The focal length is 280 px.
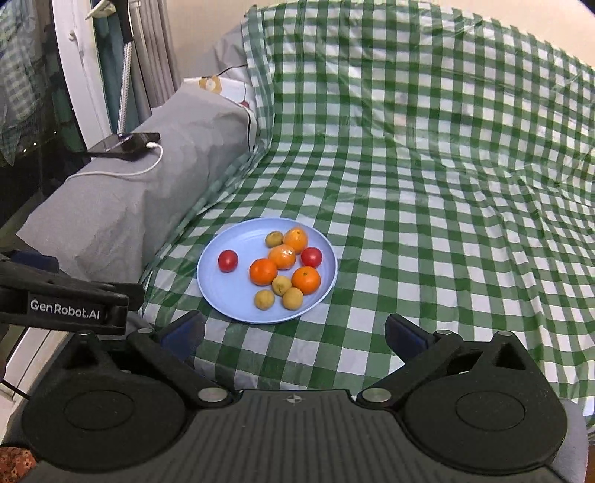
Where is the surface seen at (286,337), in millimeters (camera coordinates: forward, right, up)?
(328, -12, -108)

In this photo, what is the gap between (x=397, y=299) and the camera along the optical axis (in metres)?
0.354

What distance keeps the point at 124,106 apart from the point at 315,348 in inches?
32.47

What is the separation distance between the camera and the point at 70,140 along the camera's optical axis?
3.785 ft

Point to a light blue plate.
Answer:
[230,293]

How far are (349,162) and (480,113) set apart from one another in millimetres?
386

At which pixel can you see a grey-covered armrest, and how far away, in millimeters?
(130, 208), 348 millimeters

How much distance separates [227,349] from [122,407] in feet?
0.962

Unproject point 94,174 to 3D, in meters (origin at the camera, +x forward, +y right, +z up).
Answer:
(0.337, -0.314, 0.115)

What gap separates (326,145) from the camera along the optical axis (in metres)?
0.667

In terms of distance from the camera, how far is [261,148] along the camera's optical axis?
64.7cm

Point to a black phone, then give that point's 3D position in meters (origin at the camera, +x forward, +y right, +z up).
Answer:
(124, 145), at (0.383, -0.292, 0.177)

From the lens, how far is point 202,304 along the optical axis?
0.361m

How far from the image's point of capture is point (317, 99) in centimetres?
64.1

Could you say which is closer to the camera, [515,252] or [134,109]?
[515,252]

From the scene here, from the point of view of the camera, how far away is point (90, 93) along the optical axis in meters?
0.738

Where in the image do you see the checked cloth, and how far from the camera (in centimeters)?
(446,185), 54.4 centimeters

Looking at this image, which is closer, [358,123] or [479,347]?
[479,347]

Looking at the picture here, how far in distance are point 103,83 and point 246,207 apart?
0.834 meters

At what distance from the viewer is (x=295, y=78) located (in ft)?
2.051

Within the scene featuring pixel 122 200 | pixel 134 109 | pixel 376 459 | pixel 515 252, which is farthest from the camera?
pixel 134 109
